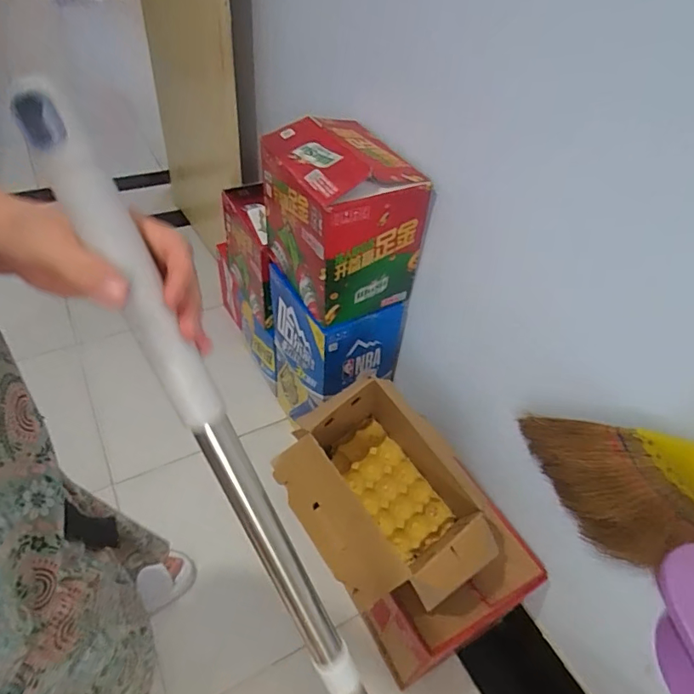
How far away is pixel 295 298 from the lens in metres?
1.13

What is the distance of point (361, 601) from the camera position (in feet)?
2.79

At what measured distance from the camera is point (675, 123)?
562 millimetres

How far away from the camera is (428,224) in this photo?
3.276ft

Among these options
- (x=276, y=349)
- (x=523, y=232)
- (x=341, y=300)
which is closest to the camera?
(x=523, y=232)

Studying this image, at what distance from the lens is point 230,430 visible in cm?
33.0

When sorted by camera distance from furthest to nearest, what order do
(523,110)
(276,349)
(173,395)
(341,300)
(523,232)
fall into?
1. (276,349)
2. (341,300)
3. (523,232)
4. (523,110)
5. (173,395)

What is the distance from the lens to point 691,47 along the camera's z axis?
0.43m

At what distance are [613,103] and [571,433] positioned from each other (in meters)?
0.47

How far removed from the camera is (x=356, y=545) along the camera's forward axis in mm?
839

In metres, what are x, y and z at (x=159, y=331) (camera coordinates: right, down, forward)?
(-0.114, -0.010, 0.299)

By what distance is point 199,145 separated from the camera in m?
1.76

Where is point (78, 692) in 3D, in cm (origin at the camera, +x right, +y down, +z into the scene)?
(-23.7, 30.6, 43.6)

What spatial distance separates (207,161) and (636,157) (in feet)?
4.91

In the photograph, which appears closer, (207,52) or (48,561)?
(48,561)

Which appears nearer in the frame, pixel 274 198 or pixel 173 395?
pixel 173 395

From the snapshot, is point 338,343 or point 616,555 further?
point 338,343

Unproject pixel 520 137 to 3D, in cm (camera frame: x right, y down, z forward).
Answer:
(23.2, -28.0, 65.8)

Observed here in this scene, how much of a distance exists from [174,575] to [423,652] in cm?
60.5

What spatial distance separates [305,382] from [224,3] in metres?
0.98

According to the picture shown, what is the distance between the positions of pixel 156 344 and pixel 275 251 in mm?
890

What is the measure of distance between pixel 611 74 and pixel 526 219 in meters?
0.37

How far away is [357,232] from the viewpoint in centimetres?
91.5
